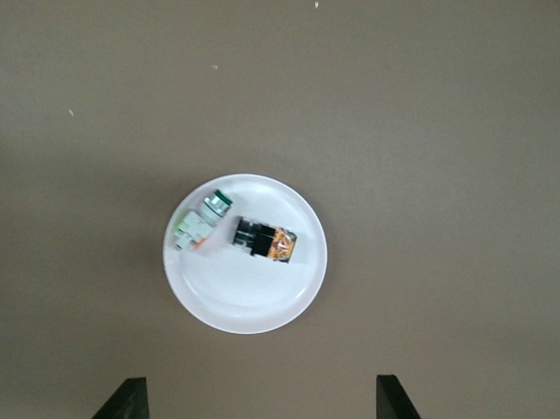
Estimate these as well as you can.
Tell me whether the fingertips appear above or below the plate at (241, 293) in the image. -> The fingertips appear below the plate at (241, 293) in the image.
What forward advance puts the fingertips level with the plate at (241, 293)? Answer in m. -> 0.300 metres.
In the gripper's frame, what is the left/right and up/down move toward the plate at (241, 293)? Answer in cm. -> It's 4.1 centimetres to the left and 3.6 centimetres down in the gripper's frame.
